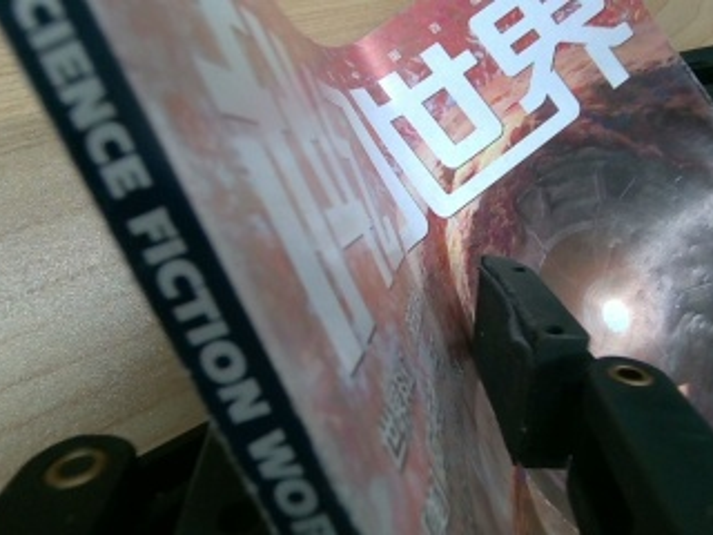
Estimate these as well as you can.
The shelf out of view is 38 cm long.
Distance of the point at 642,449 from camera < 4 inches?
Yes
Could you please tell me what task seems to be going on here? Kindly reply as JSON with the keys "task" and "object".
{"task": "gripping or handling a printed item", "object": "glossy magazine or book"}
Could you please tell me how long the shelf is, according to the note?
The shelf is 38 cm long.
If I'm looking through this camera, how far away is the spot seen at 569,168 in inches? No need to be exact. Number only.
5
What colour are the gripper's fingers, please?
Black
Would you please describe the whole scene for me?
A glossy printed publication with large white characters and reddish artwork is seen up close at a tilt. Black gripper parts with brass-coloured round fittings are around it, and a light wood-grain surface lies behind. A bright spot of light reflects off the shiny page on the right.
